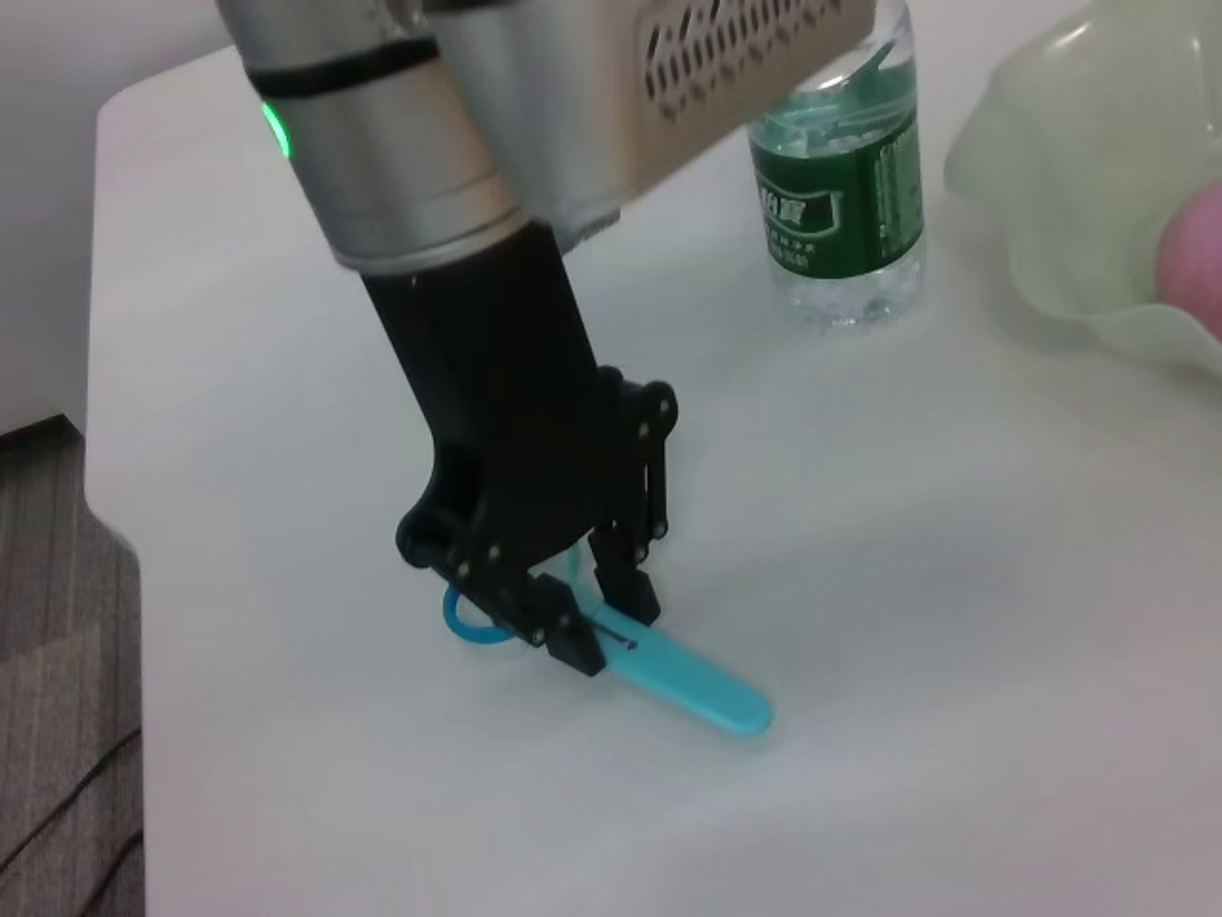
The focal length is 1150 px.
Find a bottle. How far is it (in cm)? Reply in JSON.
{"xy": [837, 148], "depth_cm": 38.7}
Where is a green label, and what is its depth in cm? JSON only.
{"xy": [842, 214], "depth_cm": 40.5}
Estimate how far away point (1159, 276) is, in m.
0.387
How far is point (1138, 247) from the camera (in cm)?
43.6
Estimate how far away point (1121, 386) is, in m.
0.399
